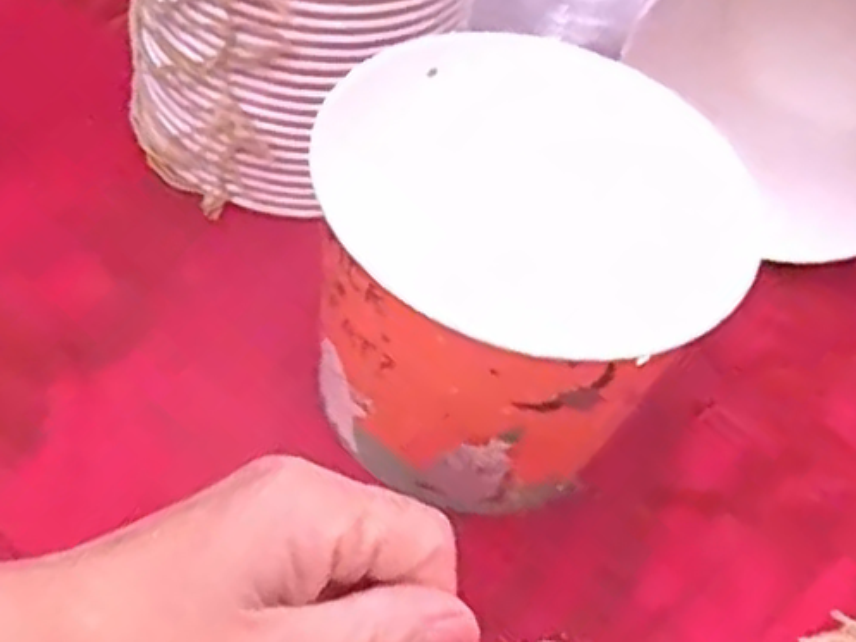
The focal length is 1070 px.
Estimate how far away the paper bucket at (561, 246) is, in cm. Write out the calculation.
Edges: (515, 33), (515, 511)
True size ≈ 19.3 cm
Size in the image = 511 - 33 = 478 px
Depth = focal length × true size / size in the image = 1070 × 19.3 / 478 = 43.2 cm
